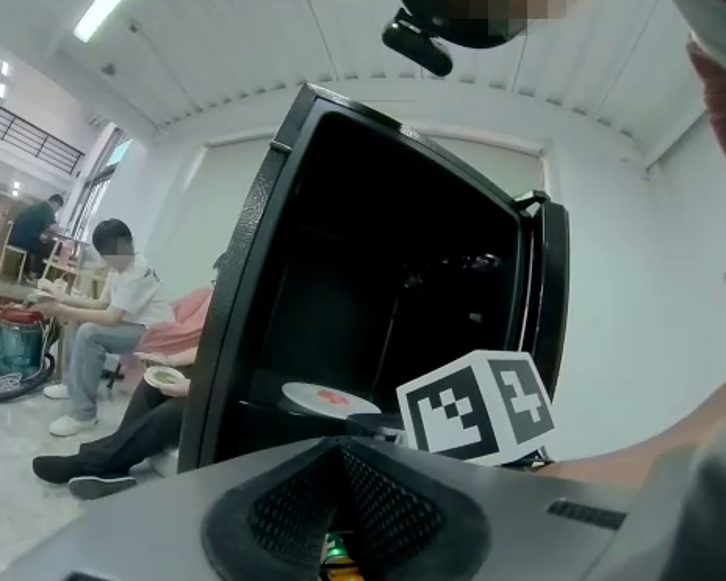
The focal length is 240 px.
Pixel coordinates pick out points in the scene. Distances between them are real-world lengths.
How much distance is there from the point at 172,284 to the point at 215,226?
0.68m

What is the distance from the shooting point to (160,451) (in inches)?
22.35

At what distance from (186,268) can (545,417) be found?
244.7 cm

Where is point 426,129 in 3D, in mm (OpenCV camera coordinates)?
(504, -1253, 1689)

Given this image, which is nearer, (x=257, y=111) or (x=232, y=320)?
(x=232, y=320)

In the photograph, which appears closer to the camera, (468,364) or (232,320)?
(468,364)

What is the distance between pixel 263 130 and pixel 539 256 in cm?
256.1

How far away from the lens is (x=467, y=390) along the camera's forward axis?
127mm

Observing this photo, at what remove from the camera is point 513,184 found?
1529 millimetres

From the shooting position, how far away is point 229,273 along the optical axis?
177 millimetres

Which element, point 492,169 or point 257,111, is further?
point 257,111

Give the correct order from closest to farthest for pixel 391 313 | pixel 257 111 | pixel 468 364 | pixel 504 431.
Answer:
pixel 504 431 < pixel 468 364 < pixel 391 313 < pixel 257 111

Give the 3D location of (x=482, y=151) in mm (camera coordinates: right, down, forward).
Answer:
(909, -1065, 1628)

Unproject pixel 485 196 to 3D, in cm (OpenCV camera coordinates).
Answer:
(16.0, -12.4, 29.1)

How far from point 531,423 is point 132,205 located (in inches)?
138.11

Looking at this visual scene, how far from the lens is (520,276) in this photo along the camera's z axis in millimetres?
308

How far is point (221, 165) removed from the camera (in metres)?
2.08

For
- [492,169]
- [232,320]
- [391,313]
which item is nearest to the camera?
[232,320]

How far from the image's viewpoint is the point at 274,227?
0.20 m

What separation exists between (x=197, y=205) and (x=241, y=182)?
21.04 inches

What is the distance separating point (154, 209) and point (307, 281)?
261.9 centimetres

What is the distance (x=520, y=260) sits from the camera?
0.31 m

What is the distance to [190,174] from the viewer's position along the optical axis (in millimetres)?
2096
